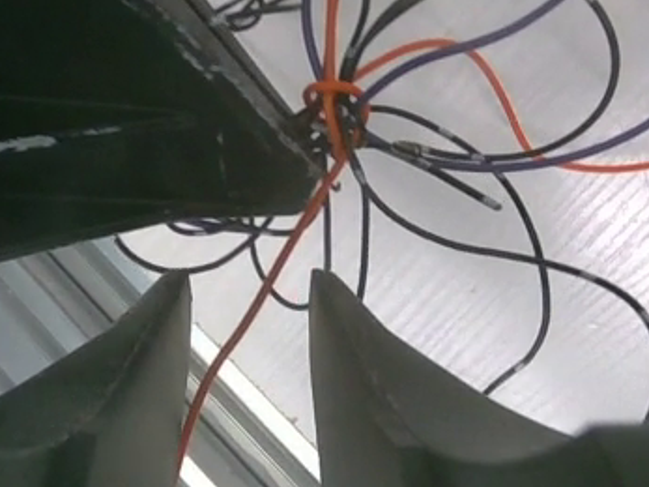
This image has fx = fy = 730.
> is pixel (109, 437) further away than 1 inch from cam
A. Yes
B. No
A
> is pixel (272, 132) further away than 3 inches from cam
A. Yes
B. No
A
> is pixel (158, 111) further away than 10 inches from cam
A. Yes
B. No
B
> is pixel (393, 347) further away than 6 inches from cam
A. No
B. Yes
A
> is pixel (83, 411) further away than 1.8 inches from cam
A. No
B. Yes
B
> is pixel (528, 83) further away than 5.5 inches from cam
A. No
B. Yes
B
